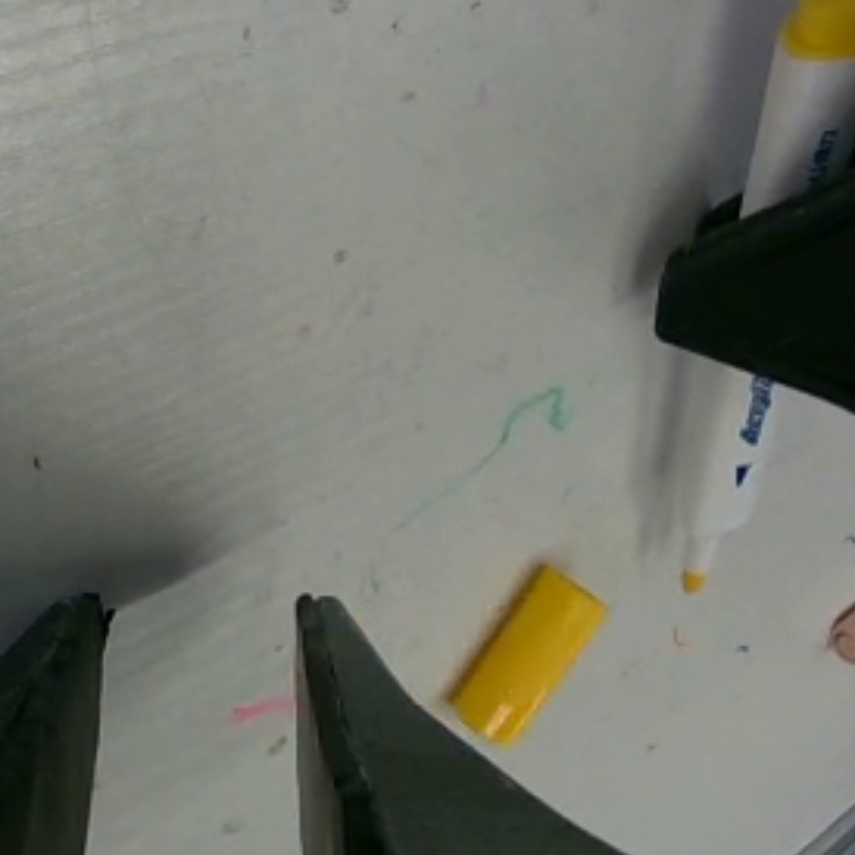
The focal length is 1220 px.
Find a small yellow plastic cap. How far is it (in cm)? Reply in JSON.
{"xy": [556, 616], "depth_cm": 21.1}
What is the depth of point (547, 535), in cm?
20.8
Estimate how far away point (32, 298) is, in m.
0.128
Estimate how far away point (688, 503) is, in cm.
22.6
